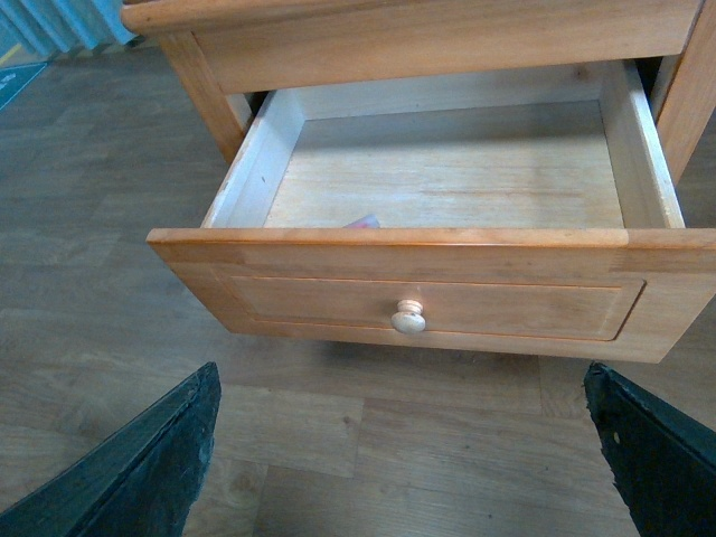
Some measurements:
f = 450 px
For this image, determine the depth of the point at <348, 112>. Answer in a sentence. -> Relative to the camera, the point at <348, 112> sits at a depth of 53.7 cm.
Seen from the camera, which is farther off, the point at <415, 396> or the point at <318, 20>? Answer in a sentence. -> Of the point at <415, 396> and the point at <318, 20>, the more remote from the camera is the point at <415, 396>.
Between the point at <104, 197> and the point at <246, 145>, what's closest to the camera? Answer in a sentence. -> Weighing the point at <104, 197> against the point at <246, 145> for camera distance, the nearer is the point at <246, 145>.
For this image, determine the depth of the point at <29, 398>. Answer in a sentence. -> The camera's distance to the point at <29, 398> comes out to 77.6 cm.
